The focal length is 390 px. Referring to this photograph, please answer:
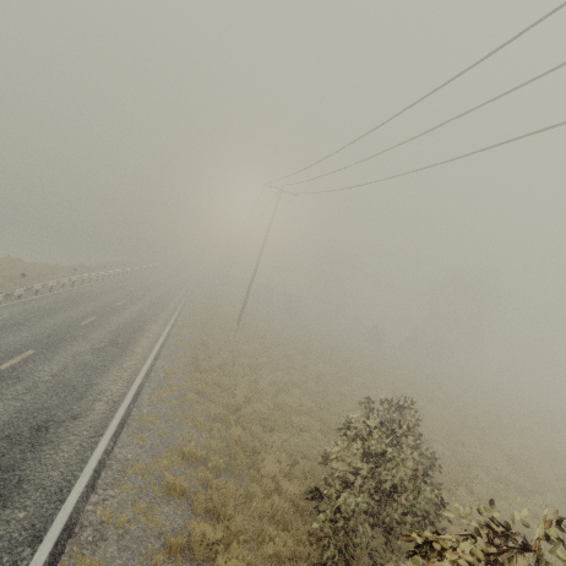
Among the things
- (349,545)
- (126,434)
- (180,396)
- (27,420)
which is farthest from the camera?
(180,396)

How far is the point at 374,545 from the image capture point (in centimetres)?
888

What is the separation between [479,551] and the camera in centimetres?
445

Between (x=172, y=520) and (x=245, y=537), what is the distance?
1.53m

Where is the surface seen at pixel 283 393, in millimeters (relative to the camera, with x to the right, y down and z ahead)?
(55, 5009, 18234)

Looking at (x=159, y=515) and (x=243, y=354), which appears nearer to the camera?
(x=159, y=515)

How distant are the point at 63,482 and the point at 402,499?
657cm

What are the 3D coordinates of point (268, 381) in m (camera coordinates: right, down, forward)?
(-0.62, 4.53, 18.53)

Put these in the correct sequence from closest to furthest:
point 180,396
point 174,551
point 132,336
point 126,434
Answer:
point 174,551, point 126,434, point 180,396, point 132,336

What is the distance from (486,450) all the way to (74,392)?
17.0 m

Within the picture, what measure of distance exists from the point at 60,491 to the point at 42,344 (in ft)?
28.0

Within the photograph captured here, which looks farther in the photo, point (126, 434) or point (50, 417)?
point (126, 434)

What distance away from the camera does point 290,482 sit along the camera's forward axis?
34.8 feet

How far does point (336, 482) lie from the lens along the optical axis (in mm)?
8719

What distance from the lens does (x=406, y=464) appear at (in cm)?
802

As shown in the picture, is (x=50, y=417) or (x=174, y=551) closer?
(x=174, y=551)

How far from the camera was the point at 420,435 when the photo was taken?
10.6m

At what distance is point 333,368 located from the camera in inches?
1065

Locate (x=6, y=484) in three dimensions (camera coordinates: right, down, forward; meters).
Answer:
(-4.90, 3.57, 7.43)

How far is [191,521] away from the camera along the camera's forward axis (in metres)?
7.47
